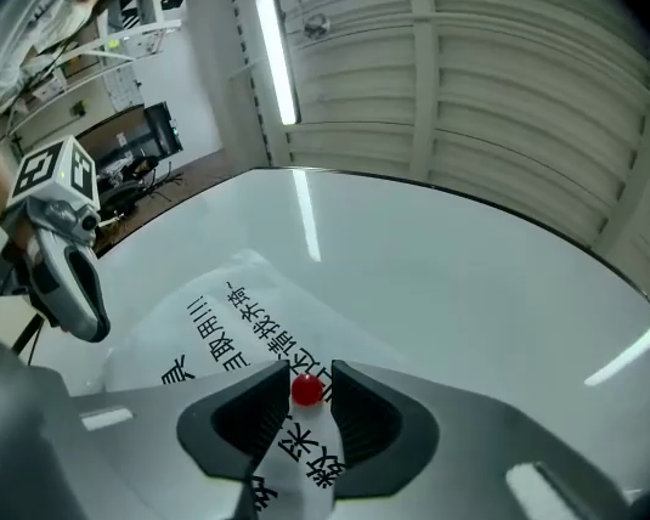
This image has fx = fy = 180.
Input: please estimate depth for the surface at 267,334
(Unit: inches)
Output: 4.9
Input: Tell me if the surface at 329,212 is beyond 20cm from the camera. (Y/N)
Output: Y
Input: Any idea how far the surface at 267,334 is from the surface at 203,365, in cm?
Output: 5.5
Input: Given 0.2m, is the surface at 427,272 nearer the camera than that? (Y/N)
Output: Y
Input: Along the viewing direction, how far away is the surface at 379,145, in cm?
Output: 142.6
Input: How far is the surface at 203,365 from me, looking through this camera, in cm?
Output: 10.7
